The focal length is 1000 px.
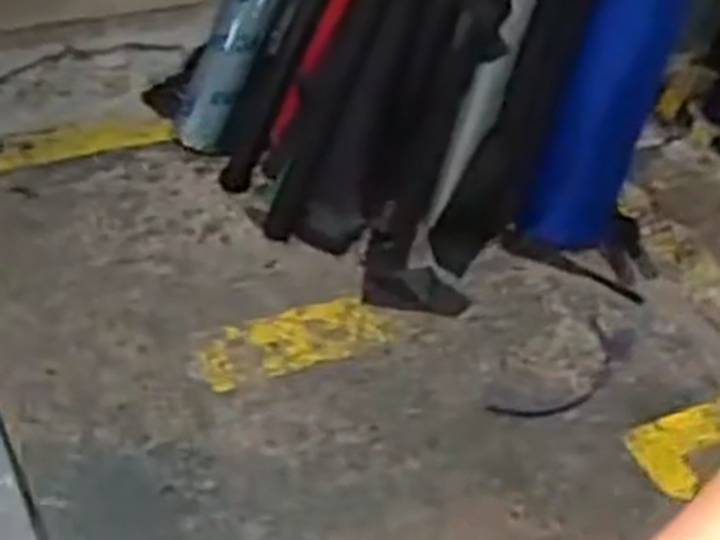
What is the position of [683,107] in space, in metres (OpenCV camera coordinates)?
(0.740, -0.373, 2.395)

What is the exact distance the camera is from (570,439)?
1.696m

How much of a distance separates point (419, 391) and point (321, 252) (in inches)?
16.60

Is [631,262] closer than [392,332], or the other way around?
[392,332]

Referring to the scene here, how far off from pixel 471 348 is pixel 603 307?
11.49 inches

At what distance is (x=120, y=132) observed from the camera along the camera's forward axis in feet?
7.359

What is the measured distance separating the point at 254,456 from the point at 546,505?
0.458 meters

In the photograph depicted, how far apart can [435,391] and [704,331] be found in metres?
0.546

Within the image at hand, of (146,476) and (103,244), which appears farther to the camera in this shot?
(103,244)

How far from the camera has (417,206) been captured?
80.91 inches

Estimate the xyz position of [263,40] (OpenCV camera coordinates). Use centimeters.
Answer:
(-21.8, -52.1, 227.1)

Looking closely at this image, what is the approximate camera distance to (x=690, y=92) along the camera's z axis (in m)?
2.408

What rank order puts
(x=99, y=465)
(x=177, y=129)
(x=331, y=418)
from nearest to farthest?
(x=99, y=465) → (x=331, y=418) → (x=177, y=129)

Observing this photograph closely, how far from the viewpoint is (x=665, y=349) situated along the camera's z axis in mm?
1890

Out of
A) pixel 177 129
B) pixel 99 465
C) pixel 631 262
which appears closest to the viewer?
pixel 99 465

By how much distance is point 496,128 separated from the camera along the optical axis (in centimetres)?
206.5

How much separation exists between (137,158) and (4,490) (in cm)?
180.4

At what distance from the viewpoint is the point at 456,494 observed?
61.86 inches

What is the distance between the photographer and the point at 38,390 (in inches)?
63.66

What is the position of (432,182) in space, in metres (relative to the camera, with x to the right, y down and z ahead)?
(0.143, -0.175, 2.035)

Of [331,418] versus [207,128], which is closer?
[331,418]

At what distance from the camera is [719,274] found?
2.032m

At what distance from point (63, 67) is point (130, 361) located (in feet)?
2.683
